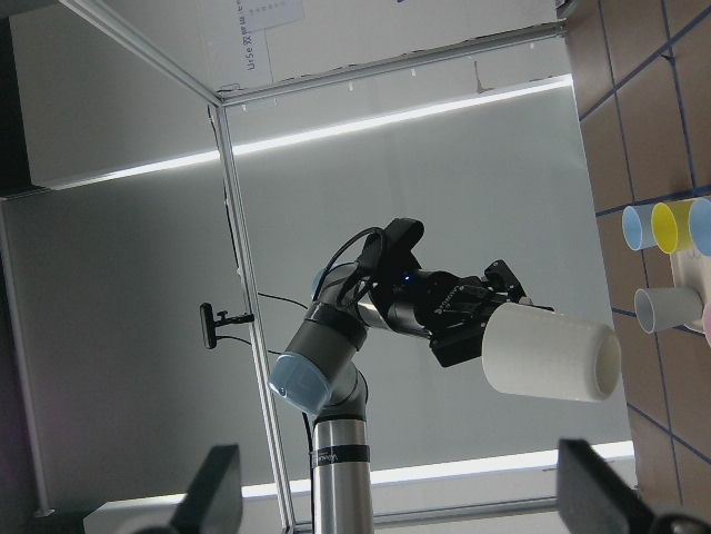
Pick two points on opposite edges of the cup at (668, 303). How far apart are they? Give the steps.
Real size ≈ 6.5 cm
Opposite edges: (668, 288), (669, 327)
Size in pixels = sqrt((669 - 668)^2 + (327 - 288)^2) = 39 px
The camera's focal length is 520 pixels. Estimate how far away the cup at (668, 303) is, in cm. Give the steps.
Depth = focal length * real size / size in pixels = 520 * 6.5 / 39 = 86.7 cm
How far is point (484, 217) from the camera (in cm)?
247.3
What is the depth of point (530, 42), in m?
1.342
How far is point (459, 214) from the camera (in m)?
2.491
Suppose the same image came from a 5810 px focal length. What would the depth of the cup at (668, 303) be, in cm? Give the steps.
Depth = focal length * real size / size in pixels = 5810 * 6.5 / 39 = 968.3 cm
